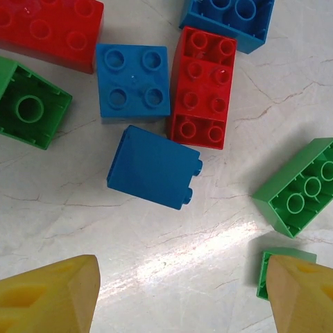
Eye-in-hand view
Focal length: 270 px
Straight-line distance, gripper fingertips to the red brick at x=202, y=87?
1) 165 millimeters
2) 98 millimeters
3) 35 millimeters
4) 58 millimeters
2) 98 millimeters
